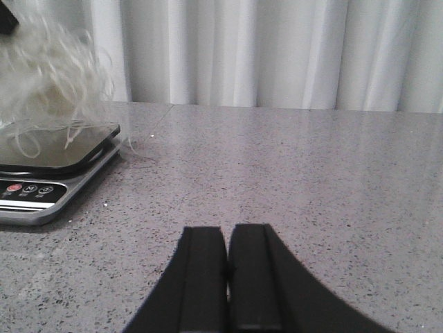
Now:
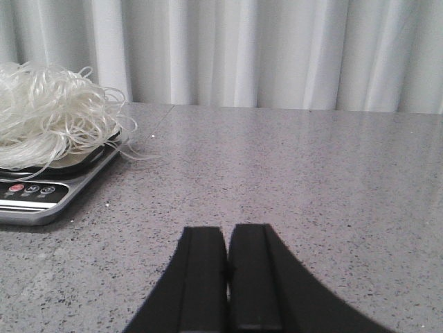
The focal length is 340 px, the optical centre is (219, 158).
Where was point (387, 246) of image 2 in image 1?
[387, 246]
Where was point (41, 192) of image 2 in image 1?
[39, 192]
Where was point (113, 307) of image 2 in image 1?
[111, 308]
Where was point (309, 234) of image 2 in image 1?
[308, 234]
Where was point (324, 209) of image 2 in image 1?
[323, 208]
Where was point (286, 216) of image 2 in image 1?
[285, 215]
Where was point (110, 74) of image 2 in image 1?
[109, 74]
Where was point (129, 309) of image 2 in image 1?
[127, 310]
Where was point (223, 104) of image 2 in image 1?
[223, 103]
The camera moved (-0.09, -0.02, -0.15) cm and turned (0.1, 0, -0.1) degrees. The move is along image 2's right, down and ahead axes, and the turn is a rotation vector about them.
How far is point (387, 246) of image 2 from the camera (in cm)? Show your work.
Match in image 1: (387, 246)
Lens distortion: small
Corrected for the turn = (387, 246) rotated by (-0.1, 0, 0.1) degrees = (387, 247)
Shift in y = 247 − 246 = 1 px, too small to triangulate
Depth by eye ≈ 29.5 cm
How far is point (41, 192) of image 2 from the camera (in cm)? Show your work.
Match in image 1: (39, 192)
Lens distortion: small
Corrected for the turn = (39, 192) rotated by (-0.1, 0, 0.1) degrees = (39, 192)
Shift in x = 39 − 41 = -2 px, too small to triangulate
Depth by eye ≈ 31.1 cm
